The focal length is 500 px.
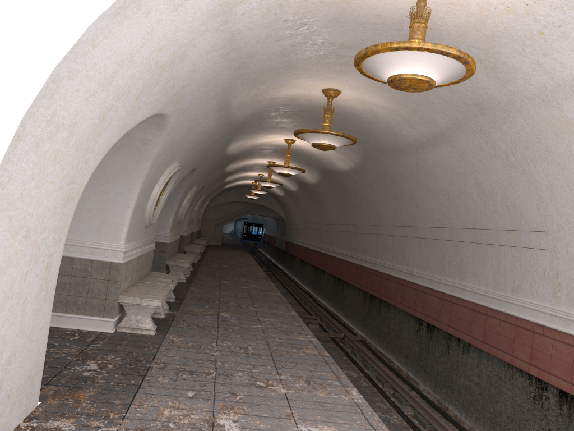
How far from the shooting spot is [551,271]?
635 cm

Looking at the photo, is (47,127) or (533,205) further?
(533,205)

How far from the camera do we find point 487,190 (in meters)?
7.43

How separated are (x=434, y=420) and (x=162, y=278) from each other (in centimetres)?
537

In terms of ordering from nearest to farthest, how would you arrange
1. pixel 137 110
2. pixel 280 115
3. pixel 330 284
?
pixel 137 110 → pixel 280 115 → pixel 330 284

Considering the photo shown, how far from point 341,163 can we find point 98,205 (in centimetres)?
745

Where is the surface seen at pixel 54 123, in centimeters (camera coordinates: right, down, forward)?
(-145, -58, 311)

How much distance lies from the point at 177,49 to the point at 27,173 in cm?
170

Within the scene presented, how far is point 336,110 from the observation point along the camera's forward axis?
9026 millimetres

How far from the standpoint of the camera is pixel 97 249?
691cm

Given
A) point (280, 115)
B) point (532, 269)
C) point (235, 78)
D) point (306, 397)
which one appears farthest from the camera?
point (280, 115)

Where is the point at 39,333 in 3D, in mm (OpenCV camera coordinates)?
(-1984, 942, 3986)

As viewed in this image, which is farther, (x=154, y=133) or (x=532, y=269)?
(x=532, y=269)

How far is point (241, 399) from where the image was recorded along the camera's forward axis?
196 inches

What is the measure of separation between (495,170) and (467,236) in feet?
5.89

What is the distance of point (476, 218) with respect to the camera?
26.4ft

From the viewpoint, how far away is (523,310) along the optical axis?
271 inches

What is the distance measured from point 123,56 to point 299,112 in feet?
20.7

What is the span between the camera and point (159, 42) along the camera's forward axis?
3741 millimetres

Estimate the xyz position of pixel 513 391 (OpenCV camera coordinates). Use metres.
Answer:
(3.21, 2.50, 7.05)

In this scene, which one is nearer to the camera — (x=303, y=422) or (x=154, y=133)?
(x=303, y=422)

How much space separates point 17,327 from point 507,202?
6.22 meters

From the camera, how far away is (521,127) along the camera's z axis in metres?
5.88
